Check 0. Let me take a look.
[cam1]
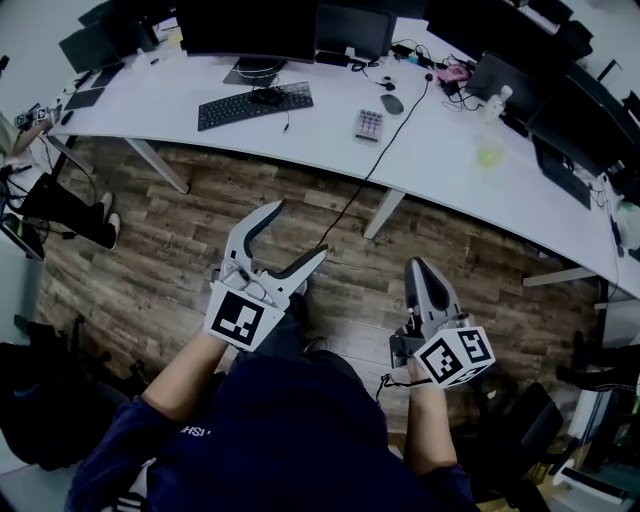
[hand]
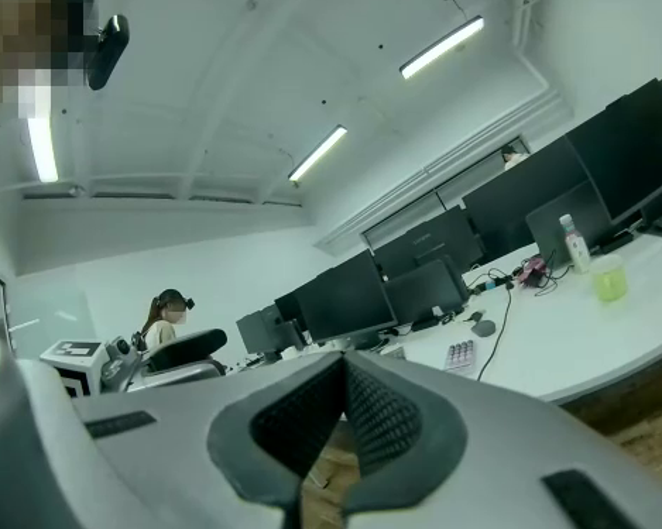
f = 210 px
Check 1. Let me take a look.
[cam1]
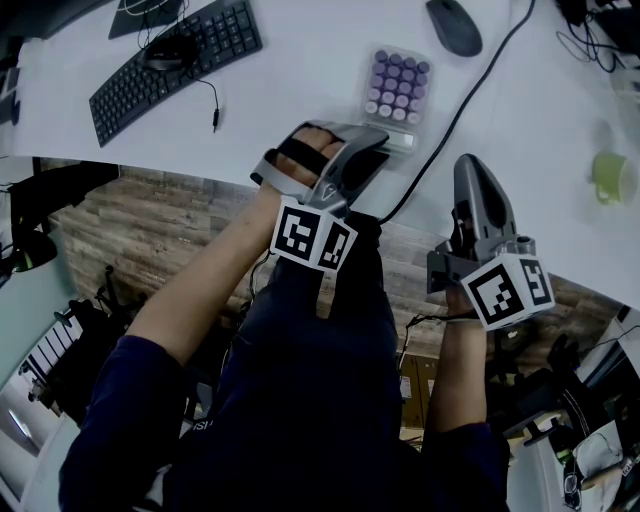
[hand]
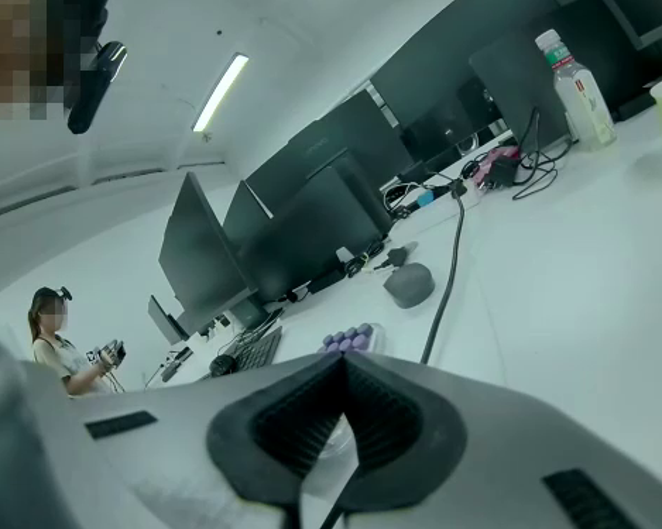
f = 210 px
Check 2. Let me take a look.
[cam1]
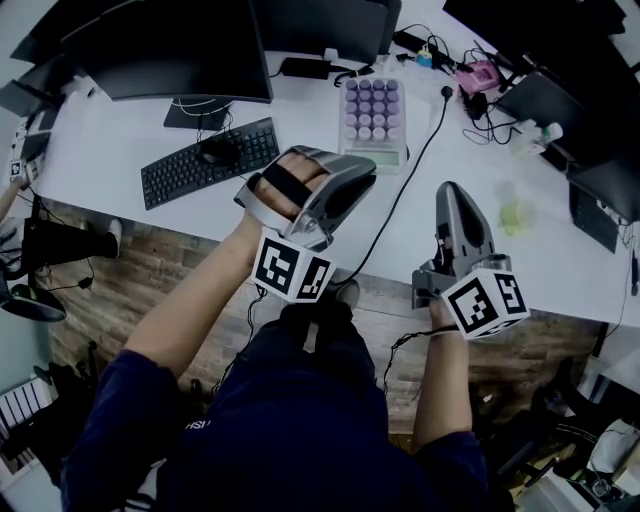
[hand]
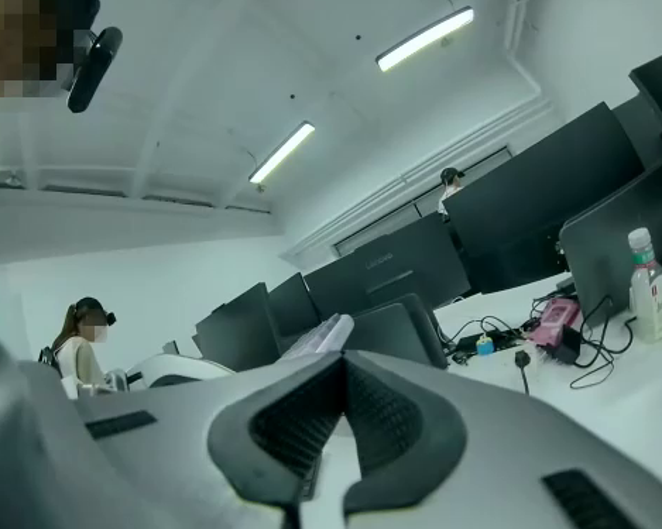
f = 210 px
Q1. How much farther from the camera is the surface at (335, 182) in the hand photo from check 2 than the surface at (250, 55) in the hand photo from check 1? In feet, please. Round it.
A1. 5 ft

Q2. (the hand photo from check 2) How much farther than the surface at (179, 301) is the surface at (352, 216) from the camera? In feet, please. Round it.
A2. roughly 3 ft

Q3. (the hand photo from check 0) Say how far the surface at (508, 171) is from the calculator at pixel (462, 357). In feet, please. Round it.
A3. roughly 3 ft

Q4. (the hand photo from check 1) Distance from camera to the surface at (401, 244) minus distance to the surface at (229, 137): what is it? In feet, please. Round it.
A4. roughly -10 ft

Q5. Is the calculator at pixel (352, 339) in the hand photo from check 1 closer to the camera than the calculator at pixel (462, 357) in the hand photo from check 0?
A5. yes

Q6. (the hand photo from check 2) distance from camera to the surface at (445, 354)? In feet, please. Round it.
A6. roughly 2 ft

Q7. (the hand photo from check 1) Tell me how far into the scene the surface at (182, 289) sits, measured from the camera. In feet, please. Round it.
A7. roughly 2 ft

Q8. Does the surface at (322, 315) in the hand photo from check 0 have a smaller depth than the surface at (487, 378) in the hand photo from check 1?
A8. no

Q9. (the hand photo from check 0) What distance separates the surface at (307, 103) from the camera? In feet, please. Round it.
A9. roughly 8 ft

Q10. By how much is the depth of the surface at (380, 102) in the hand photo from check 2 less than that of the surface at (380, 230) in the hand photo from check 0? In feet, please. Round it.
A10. 5 ft

